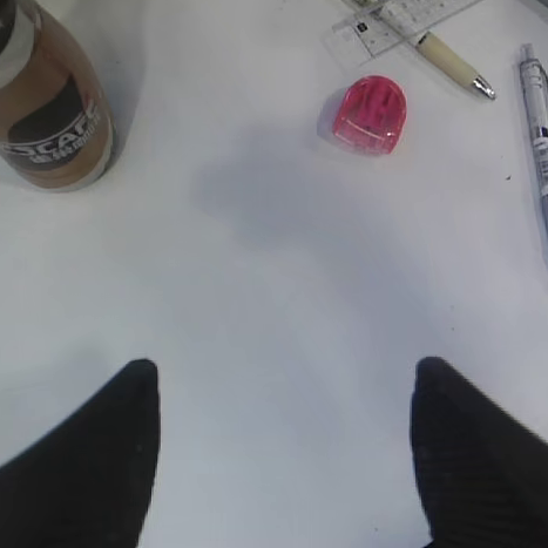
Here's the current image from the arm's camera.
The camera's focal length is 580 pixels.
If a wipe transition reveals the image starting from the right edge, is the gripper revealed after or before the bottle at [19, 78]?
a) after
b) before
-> b
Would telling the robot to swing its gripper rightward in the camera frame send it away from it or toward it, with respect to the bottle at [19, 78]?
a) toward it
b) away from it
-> b
